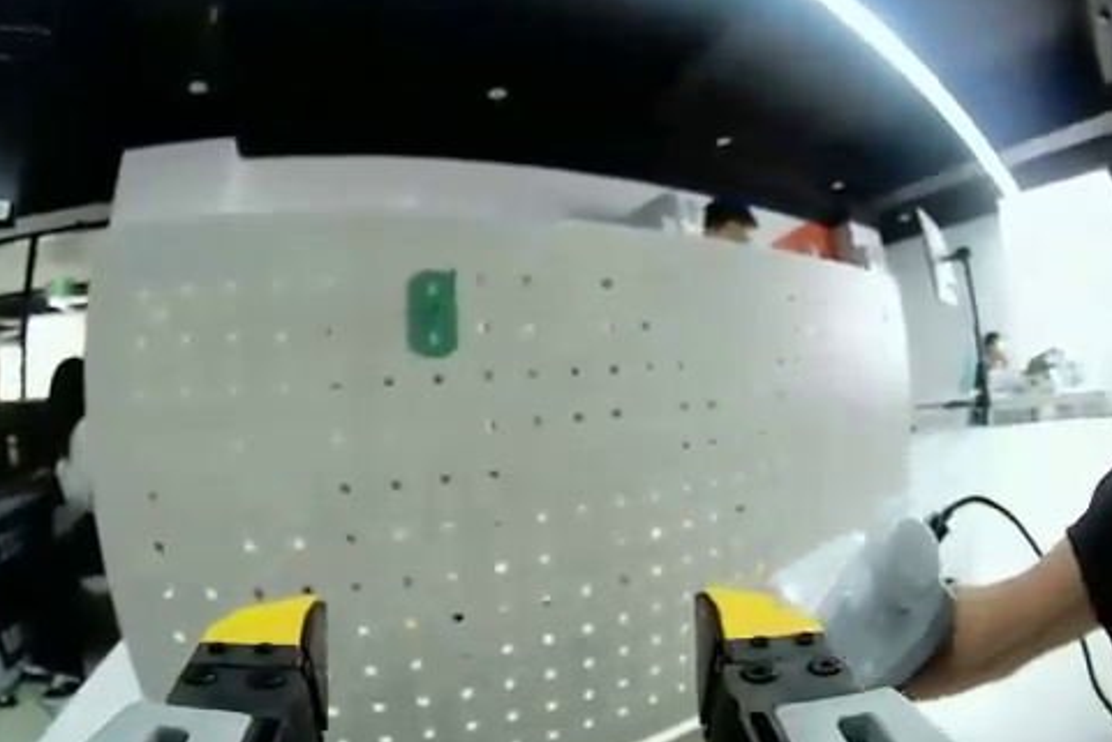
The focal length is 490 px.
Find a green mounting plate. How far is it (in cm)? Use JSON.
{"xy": [431, 313], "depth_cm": 24.8}
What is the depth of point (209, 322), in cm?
20.9
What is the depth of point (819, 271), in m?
0.36
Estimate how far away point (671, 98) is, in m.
2.40
